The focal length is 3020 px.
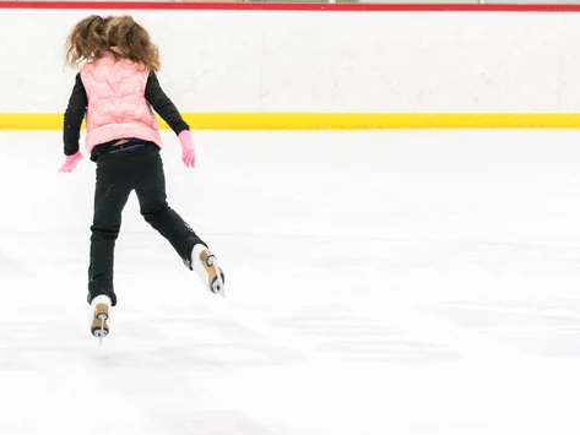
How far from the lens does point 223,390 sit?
7149 millimetres

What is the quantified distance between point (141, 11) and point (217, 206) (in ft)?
22.3

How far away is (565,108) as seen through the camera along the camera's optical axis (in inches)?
843

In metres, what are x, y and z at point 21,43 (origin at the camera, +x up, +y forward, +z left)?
(1.14, 19.83, 1.76)

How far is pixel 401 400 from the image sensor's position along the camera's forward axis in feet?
23.1

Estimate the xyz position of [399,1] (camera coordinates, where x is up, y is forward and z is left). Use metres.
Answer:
(1.52, 21.35, -0.77)

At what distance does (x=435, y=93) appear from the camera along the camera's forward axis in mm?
21035

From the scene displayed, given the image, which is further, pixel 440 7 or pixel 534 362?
pixel 440 7

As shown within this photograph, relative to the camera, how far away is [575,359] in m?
7.97

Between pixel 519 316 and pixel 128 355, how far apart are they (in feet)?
5.58

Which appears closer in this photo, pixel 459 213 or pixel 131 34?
pixel 131 34

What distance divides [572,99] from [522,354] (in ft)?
44.0

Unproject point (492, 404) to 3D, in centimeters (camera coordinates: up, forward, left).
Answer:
(-43, 697, -47)

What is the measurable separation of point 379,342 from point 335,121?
1250 centimetres

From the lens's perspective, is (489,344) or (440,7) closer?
(489,344)

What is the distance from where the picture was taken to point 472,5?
21.2m

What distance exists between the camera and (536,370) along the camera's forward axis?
768 cm

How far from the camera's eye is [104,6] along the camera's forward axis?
20.2 metres

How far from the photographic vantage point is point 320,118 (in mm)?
20754

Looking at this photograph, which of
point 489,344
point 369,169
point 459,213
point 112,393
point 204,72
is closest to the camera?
point 112,393

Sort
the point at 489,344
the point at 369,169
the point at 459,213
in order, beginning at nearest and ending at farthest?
the point at 489,344 < the point at 459,213 < the point at 369,169

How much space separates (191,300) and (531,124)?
12.1 metres

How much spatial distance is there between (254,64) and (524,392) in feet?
43.7
